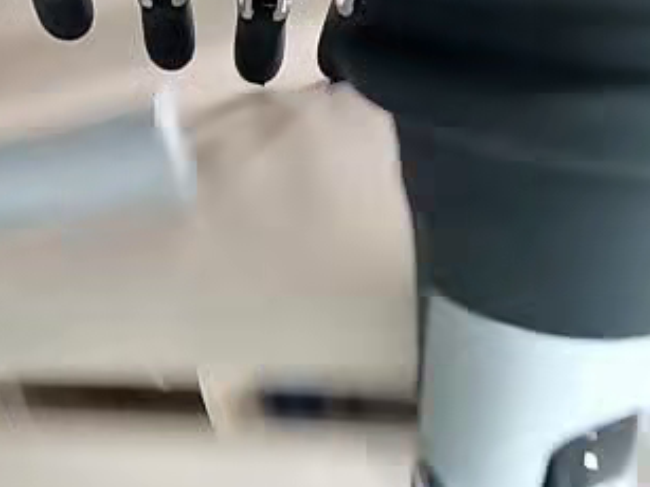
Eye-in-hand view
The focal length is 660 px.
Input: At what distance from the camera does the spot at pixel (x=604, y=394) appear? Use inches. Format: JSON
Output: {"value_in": 2.9}
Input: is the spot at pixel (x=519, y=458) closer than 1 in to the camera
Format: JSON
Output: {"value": false}
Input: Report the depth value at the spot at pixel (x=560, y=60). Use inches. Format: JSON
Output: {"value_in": 2.1}
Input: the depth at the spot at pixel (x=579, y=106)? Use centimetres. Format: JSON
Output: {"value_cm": 5.3}
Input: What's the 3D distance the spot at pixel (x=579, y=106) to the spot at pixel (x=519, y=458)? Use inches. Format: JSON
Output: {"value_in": 1.7}
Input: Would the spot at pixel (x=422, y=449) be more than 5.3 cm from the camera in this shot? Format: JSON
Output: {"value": true}
